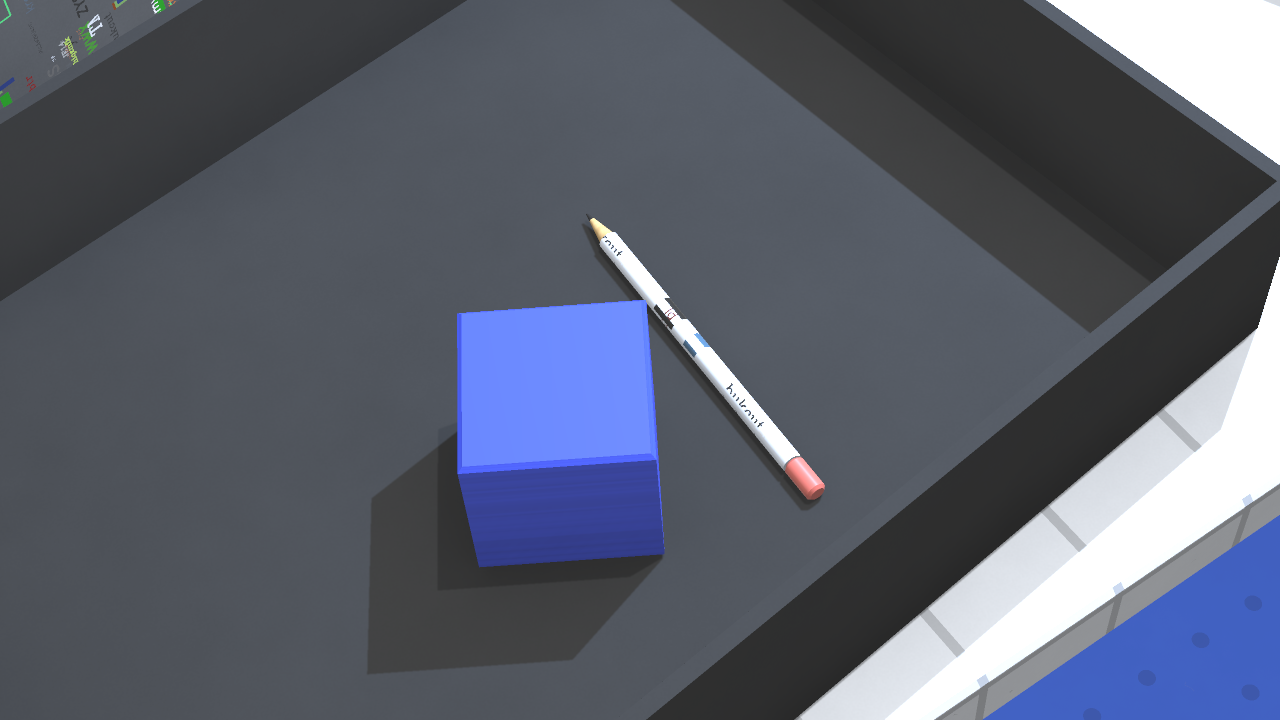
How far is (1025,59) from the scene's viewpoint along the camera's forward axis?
716 millimetres

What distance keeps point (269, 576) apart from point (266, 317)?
0.329 feet

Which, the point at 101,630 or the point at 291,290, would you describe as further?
the point at 291,290

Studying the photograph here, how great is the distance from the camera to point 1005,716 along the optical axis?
62.22 inches

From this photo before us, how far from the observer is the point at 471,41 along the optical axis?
0.799m

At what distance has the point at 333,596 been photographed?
0.669 m

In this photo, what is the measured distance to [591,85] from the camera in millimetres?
784

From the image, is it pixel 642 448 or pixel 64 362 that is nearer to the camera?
pixel 642 448

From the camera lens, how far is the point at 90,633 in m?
0.666

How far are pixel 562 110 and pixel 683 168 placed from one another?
0.052 metres

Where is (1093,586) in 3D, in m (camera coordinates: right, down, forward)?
(0.138, 0.069, 0.661)

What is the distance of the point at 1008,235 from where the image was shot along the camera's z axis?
73.5 cm

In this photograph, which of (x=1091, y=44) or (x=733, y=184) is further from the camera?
(x=733, y=184)

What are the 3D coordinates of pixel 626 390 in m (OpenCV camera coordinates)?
(-0.004, 0.009, 0.638)

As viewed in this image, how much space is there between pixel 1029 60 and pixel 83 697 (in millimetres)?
362

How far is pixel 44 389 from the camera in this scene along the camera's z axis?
719 mm

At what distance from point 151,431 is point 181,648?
0.268ft
